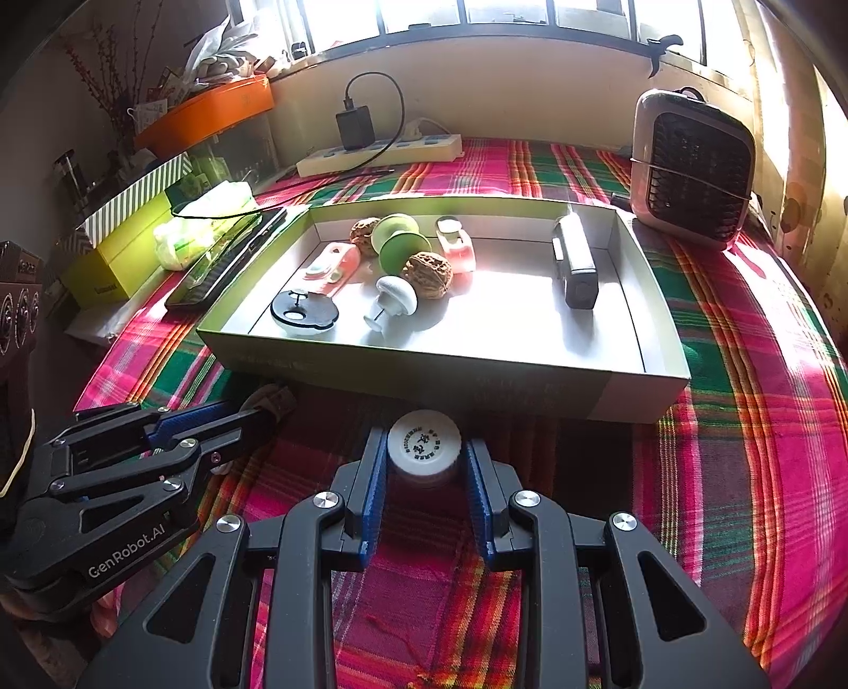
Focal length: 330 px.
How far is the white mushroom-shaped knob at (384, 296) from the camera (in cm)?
18.7
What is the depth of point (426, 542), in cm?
11.0
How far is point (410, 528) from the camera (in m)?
0.115
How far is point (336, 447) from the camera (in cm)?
14.2
